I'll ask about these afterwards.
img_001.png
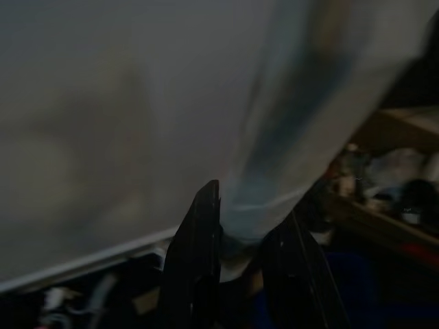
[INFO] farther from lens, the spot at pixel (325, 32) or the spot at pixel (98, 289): the spot at pixel (98, 289)
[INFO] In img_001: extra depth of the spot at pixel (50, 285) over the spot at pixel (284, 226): 451 millimetres
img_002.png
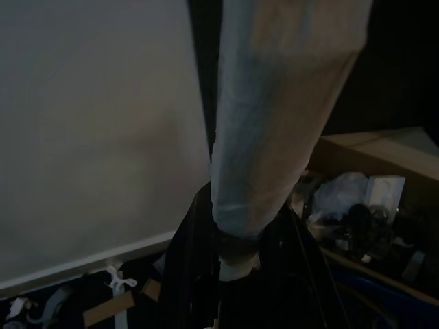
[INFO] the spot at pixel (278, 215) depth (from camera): 73 millimetres
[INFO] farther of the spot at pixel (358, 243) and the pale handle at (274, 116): the spot at pixel (358, 243)
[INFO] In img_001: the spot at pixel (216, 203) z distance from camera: 75 millimetres
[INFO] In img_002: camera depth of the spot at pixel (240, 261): 84 millimetres
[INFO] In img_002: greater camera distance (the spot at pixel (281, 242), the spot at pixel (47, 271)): the spot at pixel (47, 271)
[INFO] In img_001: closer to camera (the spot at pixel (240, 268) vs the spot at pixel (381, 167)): the spot at pixel (240, 268)
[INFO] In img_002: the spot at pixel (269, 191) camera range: 62 millimetres
